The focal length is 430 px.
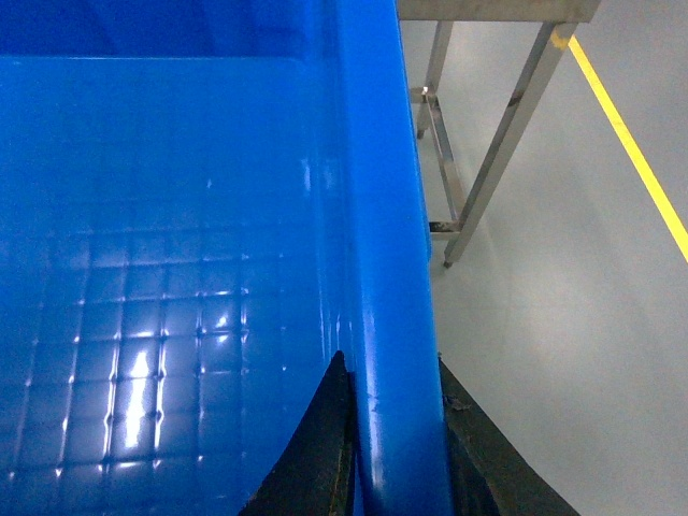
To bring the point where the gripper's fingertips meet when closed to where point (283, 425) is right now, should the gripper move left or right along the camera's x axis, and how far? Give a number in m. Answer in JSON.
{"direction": "left", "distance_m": 0.044}

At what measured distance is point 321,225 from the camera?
0.826 feet

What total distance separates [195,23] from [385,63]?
21.8 centimetres

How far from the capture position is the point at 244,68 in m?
0.28

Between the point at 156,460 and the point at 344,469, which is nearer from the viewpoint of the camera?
the point at 344,469

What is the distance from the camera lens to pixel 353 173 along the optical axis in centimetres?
9.1

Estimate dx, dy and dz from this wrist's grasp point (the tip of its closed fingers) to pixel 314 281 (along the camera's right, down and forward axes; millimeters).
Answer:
(-30, -15, 142)

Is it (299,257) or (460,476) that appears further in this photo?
(299,257)

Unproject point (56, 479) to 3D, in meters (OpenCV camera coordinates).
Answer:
(-0.142, 0.103, 0.206)

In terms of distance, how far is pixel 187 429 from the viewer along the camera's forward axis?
0.704 ft

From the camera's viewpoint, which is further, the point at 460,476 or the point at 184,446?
the point at 184,446

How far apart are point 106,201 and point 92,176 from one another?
0.063 ft

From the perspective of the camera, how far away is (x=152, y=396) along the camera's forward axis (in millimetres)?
220

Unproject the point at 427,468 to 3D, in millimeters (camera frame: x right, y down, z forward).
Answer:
(13, 34, 72)

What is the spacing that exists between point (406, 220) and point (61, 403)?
221 millimetres

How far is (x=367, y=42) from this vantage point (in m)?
0.10

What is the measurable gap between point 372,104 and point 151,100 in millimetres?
233

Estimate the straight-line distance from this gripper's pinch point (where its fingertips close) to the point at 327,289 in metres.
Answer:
0.14

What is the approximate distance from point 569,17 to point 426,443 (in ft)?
2.32

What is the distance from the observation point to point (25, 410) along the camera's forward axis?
0.21 metres

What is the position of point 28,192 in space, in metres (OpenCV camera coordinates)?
(-0.187, -0.043, 0.249)

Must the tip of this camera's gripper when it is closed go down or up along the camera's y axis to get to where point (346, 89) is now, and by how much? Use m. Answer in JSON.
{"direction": "up", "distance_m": 0.061}

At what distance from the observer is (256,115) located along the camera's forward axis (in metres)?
0.27

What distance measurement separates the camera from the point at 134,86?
10.74 inches

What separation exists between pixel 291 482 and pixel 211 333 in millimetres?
182
